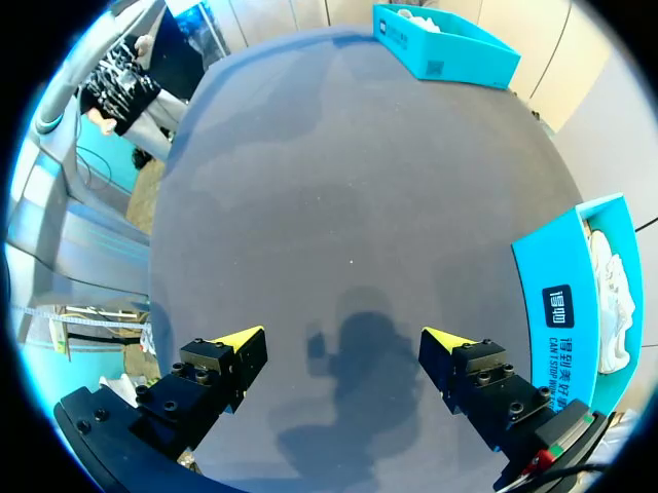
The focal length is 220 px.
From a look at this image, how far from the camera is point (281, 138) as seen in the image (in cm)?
33.8

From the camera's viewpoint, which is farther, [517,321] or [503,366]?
[517,321]

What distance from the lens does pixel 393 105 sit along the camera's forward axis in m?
0.34

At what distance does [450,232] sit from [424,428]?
27.9cm

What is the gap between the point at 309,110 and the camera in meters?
0.35

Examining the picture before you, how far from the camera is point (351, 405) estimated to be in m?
0.23

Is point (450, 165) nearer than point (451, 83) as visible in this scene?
Yes

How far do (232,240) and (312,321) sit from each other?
170 mm

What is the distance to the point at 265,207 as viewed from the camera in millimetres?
305

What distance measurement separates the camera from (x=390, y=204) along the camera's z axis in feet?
0.95

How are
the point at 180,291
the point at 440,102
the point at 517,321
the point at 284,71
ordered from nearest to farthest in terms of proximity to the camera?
1. the point at 517,321
2. the point at 180,291
3. the point at 440,102
4. the point at 284,71

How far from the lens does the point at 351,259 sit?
27.5 cm

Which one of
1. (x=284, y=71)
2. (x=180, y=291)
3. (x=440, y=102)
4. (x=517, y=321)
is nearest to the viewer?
(x=517, y=321)

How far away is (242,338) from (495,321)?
30.1 centimetres

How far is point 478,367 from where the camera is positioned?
64 millimetres

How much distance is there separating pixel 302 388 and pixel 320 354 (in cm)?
5.6

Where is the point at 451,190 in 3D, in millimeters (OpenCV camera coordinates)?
(162, -93, 286)

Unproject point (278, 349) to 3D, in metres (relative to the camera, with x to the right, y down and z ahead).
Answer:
(-0.086, 0.127, 0.254)

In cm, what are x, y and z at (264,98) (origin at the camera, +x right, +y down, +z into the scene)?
(-18.3, -35.7, 38.1)

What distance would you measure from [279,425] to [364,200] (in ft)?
1.14

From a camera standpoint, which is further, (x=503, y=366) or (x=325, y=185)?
(x=325, y=185)

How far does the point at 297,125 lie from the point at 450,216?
1.001 ft

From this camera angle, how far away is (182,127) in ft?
1.32
